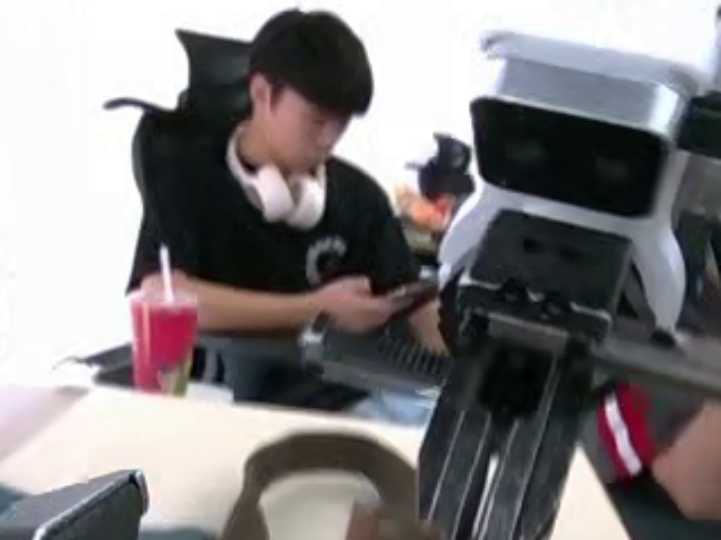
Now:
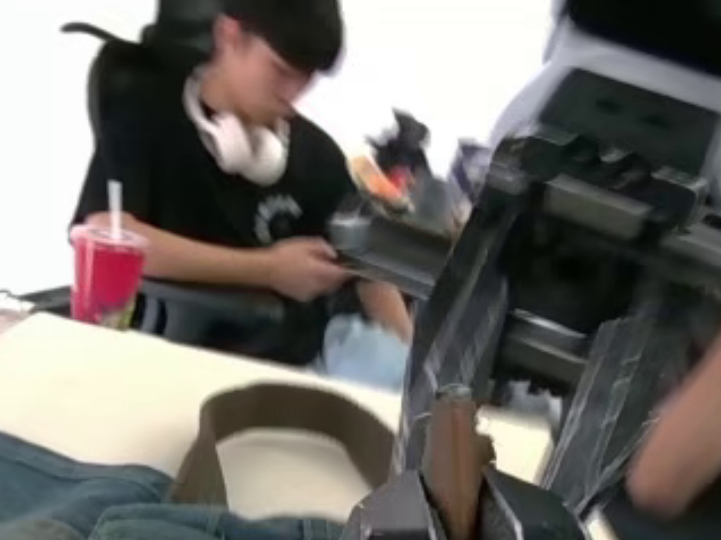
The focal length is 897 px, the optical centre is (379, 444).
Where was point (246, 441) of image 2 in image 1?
[286, 487]
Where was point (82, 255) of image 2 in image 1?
[140, 320]
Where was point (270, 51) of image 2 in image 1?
[304, 102]
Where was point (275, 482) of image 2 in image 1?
[314, 530]
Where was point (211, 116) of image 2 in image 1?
[252, 171]
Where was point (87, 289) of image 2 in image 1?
[146, 352]
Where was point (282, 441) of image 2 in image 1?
[317, 484]
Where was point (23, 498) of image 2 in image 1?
out of view
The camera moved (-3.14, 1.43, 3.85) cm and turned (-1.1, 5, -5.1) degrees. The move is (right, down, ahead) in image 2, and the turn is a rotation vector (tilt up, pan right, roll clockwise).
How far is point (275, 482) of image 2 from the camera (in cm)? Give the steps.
In image 1: (314, 530)
Lens distortion: small
Without the rotation = (314, 530) rotated by (1.1, -5, 5.1) degrees = (228, 504)
Disparity in x = 228 - 275 = -47 px
Pixels from centre = 228 - 379 = -151 px
Depth = (focal length * move right - pixels from centre * move ahead) / disparity = (897 * (-3.14) - (-151) * 3.85) / (-47) = (-2816.58 - (-581.35)) / (-47) = -2235.23 / (-47) = 47.6 cm
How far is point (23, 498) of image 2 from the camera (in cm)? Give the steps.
In image 1: out of view, so can't triangulate
Depth by eye: about 39.3 cm
